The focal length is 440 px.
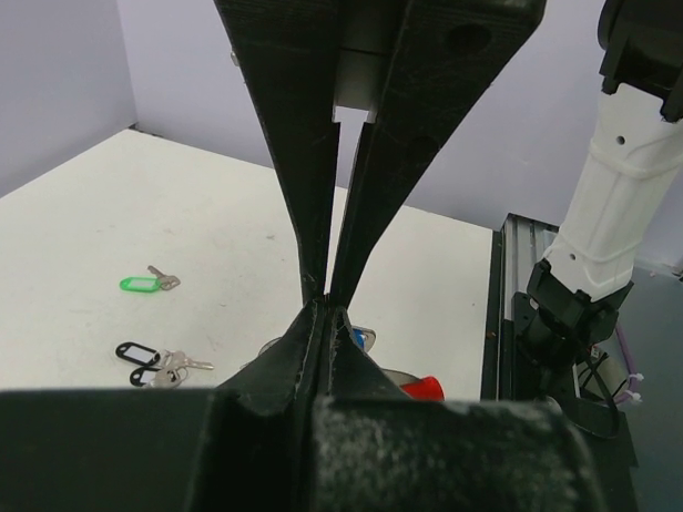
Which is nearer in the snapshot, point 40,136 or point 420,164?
point 420,164

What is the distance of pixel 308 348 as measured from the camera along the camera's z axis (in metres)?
0.10

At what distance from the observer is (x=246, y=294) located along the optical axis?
1.783ft

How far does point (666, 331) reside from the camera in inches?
23.23

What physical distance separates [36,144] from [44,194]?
0.310ft

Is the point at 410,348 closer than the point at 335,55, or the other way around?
the point at 335,55

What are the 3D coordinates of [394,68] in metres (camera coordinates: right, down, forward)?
(0.011, -0.038, 0.088)

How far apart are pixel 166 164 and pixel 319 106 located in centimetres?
72.7

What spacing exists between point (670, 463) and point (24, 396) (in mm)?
580

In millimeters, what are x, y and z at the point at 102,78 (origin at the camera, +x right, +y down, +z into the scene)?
(-417, -310, 759)

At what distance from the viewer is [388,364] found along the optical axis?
19.30 inches

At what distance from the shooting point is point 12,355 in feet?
1.43

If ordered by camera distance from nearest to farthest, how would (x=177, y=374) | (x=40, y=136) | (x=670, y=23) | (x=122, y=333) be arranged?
(x=670, y=23), (x=177, y=374), (x=122, y=333), (x=40, y=136)

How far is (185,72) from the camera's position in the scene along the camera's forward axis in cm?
78.0

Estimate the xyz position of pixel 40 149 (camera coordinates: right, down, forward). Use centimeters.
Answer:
(-47.5, -16.9, 68.3)

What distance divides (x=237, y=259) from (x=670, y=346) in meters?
0.59

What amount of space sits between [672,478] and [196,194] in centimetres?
70.0

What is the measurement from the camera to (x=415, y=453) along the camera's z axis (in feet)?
0.10

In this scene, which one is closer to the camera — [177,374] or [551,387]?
[177,374]

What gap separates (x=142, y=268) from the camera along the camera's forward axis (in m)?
0.55

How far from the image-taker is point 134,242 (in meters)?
0.59

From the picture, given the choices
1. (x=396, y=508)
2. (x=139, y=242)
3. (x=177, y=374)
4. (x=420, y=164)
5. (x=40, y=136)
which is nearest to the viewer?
(x=396, y=508)

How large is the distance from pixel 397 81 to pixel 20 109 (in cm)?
74.6
